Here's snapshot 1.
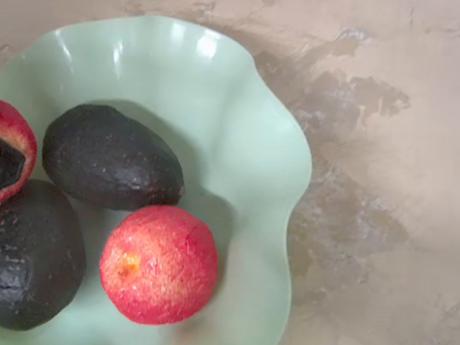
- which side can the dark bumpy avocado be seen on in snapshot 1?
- left
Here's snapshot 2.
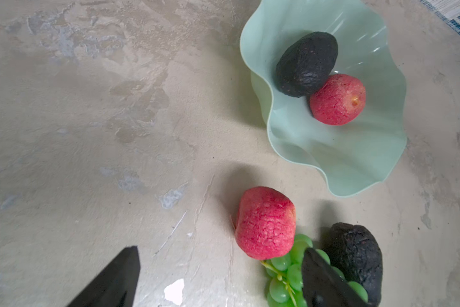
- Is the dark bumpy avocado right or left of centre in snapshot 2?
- right
